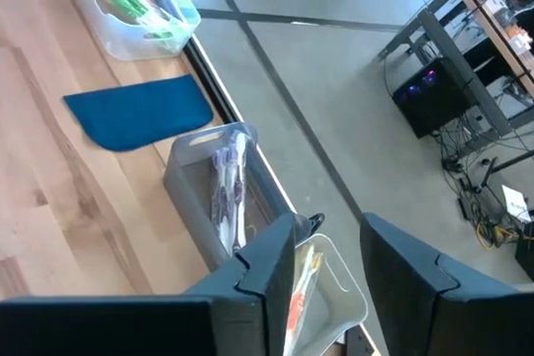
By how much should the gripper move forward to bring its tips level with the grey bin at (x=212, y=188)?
34.5 cm

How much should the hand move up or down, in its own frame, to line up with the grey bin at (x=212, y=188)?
13.1 cm down

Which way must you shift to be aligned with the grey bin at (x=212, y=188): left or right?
Left

